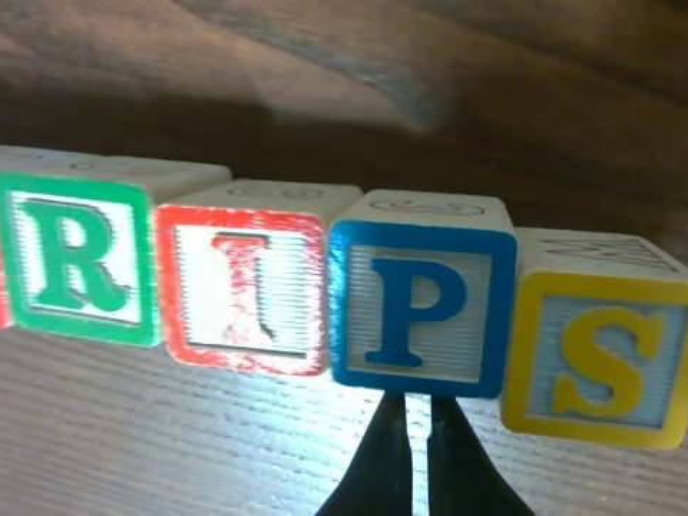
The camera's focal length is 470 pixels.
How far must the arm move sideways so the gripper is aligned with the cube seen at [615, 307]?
3.3 centimeters right.
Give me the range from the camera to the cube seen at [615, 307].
Around 7.2 centimeters.
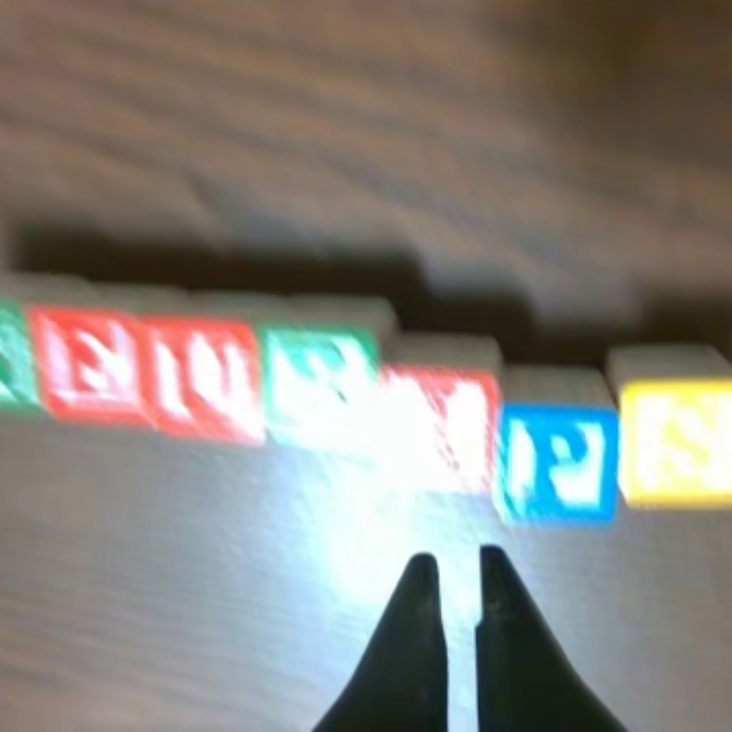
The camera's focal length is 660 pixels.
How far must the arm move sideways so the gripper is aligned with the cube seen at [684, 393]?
5.7 centimeters right.
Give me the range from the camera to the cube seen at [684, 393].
Around 15.6 centimeters.
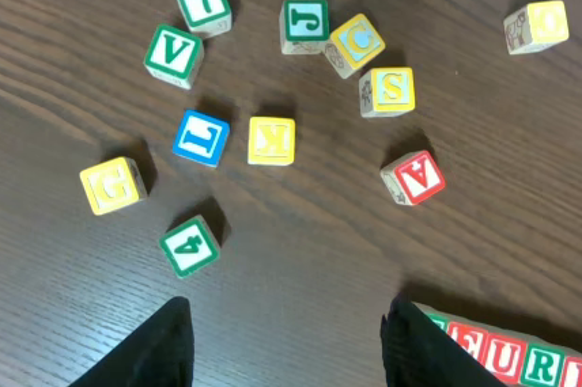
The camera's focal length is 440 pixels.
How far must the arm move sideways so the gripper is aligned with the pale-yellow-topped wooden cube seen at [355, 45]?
4.9 centimeters right.
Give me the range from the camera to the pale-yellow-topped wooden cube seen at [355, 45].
Around 30.3 centimeters.
